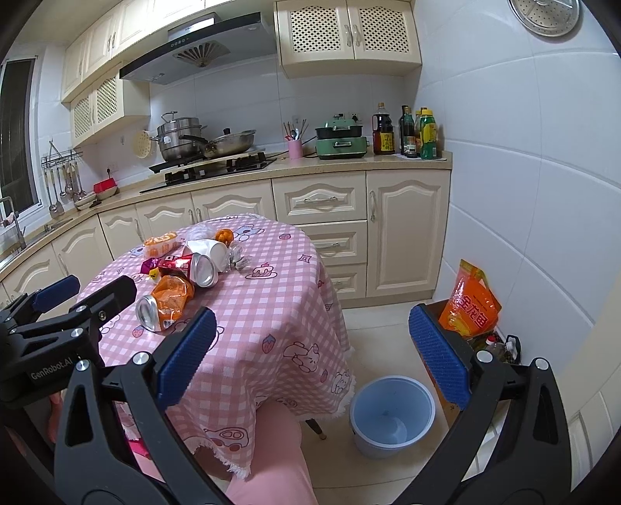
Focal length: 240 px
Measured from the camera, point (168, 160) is 119 centimeters away.
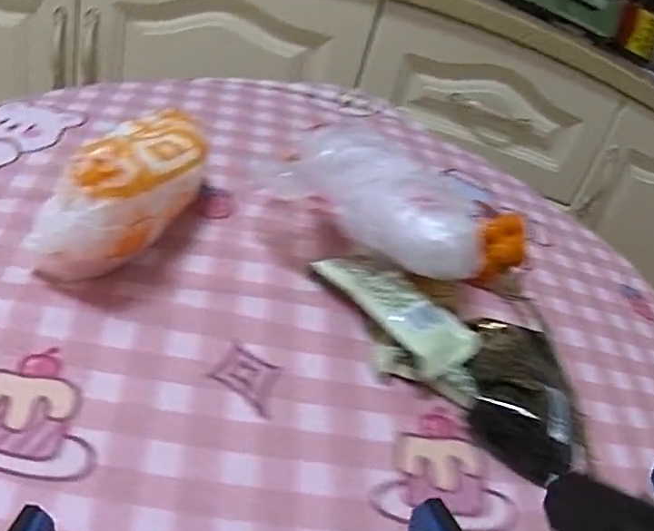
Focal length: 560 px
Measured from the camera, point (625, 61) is 89 centimeters away.
